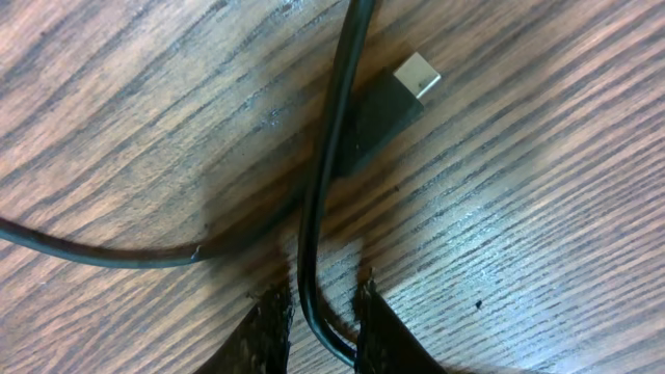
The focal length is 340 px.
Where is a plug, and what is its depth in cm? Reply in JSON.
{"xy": [387, 108], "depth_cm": 7.3}
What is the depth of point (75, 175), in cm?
8.7
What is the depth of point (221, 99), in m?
0.08
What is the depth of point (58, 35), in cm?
7.5
